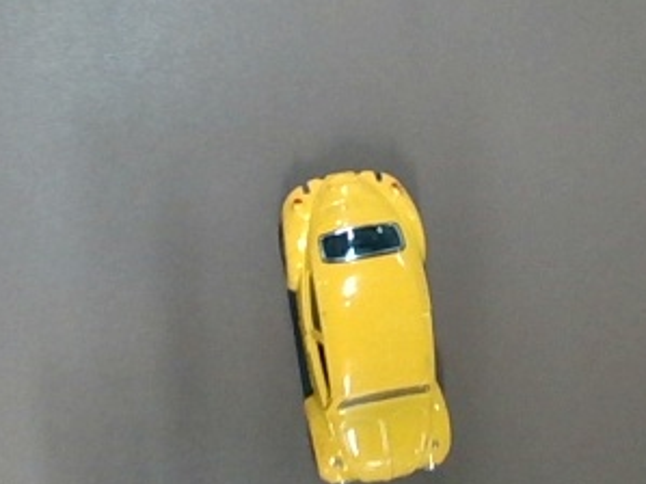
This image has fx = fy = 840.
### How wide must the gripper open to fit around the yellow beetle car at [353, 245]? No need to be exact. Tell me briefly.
The estimated width of the yellow beetle car at [353, 245] is 4 cm.

